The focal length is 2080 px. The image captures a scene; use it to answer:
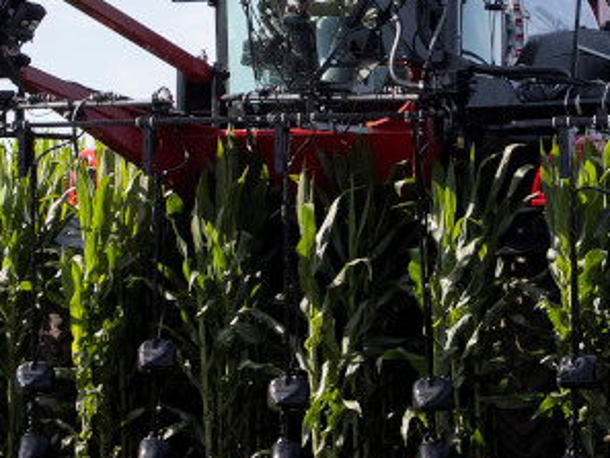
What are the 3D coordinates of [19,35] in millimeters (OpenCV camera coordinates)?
(-1354, -926, 10082)

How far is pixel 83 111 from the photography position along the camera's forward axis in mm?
9566

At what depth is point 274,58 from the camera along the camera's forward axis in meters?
10.5

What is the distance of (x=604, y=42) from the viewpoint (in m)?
13.0

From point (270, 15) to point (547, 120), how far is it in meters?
1.82

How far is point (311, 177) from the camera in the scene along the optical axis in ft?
33.2

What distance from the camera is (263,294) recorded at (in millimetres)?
10143

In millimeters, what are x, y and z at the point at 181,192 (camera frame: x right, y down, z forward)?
(-605, -187, 10466)

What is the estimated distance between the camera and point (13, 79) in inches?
396

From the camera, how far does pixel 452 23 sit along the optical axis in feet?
31.1

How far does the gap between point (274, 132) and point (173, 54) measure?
3.81 ft

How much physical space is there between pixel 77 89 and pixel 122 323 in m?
1.16

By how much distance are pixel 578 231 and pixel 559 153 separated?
448mm

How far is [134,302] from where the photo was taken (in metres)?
10.4

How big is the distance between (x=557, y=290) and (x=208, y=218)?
1.78 m

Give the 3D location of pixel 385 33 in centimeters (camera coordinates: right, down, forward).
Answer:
(38, -93, 985)

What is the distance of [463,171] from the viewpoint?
9640 millimetres

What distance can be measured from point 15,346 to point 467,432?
2.38 meters
